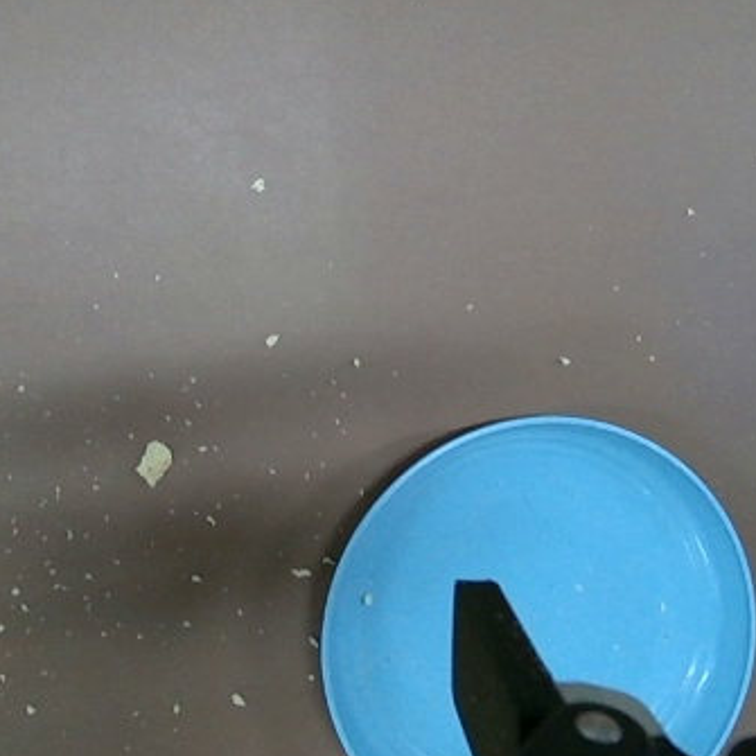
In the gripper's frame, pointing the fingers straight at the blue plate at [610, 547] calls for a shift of 6.9 in right and 3.4 in down.
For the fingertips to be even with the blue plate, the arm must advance 9.2 in.
